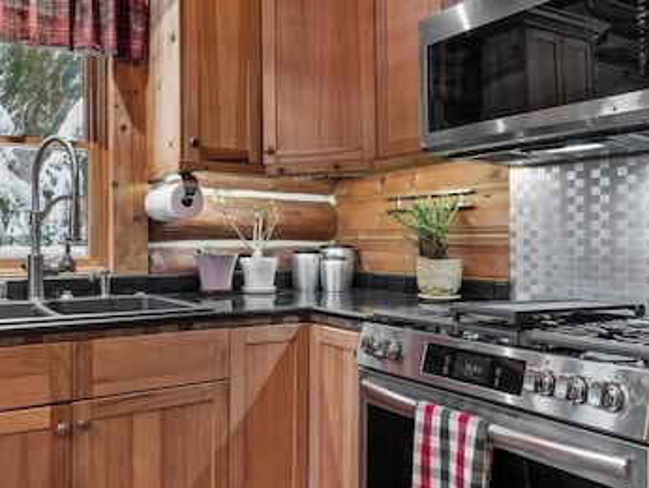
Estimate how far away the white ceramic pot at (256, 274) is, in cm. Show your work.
Edges: (239, 263), (278, 263)
Real size ≈ 16.2 cm
Apparent size = 278 - 239 = 39 px
Focal length ≈ 630 px
Distance from the camera = focal length * real size / apparent size = 630 * 16.2 / 39 = 261.7 cm
